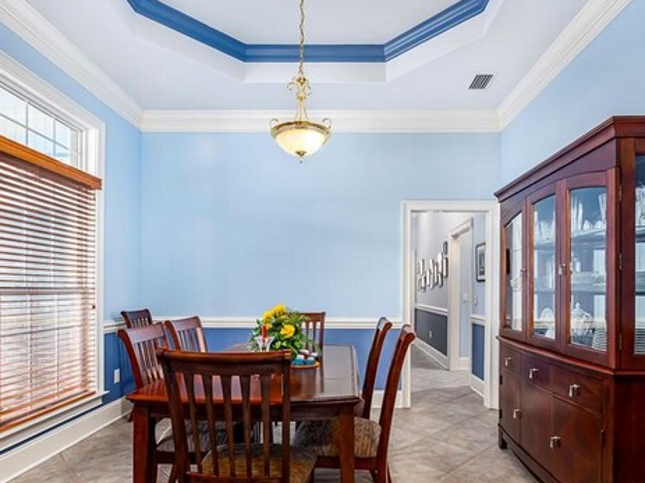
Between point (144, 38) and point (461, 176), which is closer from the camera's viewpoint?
point (144, 38)

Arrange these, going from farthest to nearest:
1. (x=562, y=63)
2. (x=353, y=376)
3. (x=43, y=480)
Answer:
(x=562, y=63)
(x=43, y=480)
(x=353, y=376)

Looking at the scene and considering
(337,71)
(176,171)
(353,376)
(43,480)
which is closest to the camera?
(353,376)

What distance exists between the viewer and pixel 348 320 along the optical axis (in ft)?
13.6

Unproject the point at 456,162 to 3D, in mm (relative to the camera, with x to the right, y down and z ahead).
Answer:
(1336, -776, 4229)

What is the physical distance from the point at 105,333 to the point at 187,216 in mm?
1344

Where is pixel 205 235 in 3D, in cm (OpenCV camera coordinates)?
(-115, -4, 433)

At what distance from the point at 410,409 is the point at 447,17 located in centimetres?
327

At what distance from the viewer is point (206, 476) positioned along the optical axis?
58.7 inches

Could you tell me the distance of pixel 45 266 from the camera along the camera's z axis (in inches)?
121

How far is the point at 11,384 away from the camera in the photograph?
2680 mm

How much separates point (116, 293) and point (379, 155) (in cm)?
276

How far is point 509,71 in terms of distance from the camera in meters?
3.42

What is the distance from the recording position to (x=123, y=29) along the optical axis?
3.04 meters

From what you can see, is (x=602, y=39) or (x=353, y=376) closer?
(x=353, y=376)

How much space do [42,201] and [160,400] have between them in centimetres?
207

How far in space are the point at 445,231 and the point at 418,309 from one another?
196 centimetres

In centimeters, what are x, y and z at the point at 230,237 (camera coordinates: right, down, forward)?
(-90, -3, 432)

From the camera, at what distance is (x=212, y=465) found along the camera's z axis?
1.53 meters

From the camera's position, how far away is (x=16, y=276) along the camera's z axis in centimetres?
277

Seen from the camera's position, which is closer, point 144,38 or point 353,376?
point 353,376

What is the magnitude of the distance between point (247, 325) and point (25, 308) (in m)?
1.84

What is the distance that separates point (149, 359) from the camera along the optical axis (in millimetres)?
2246
